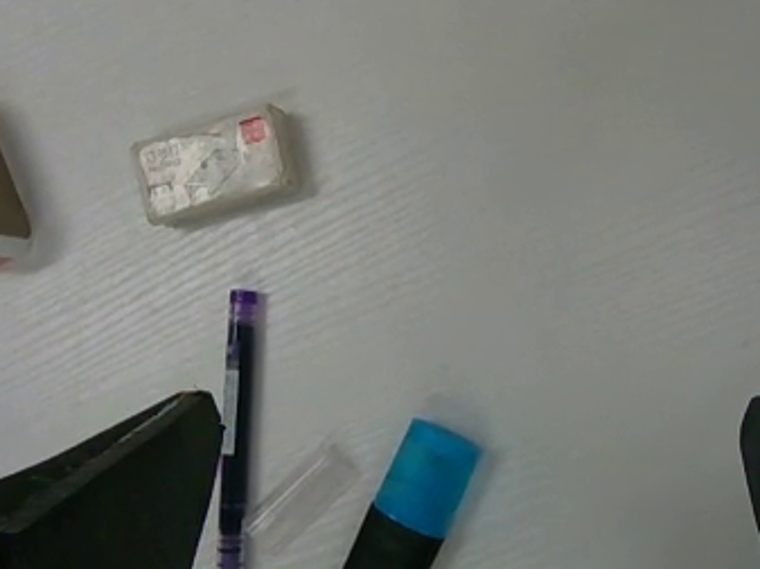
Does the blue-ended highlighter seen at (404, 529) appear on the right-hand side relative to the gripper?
No
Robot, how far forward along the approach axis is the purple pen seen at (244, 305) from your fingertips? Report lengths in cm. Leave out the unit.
12.0
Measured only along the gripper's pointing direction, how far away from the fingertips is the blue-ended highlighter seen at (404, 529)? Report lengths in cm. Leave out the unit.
4.9
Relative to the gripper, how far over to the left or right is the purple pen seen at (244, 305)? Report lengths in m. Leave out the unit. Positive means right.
-0.083
